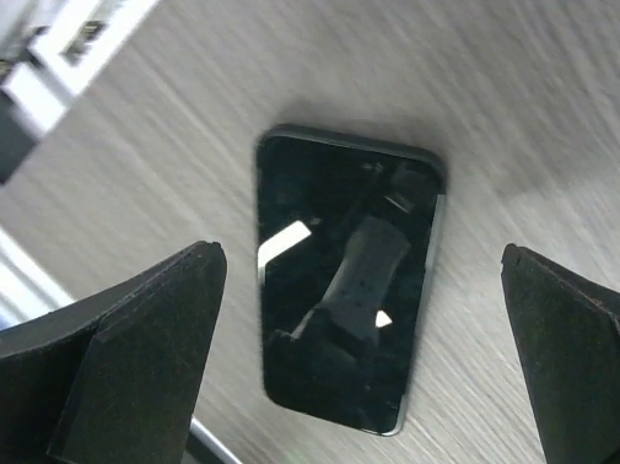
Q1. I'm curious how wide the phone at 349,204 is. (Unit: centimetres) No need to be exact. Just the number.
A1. 7

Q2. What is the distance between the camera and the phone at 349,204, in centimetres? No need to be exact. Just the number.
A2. 18

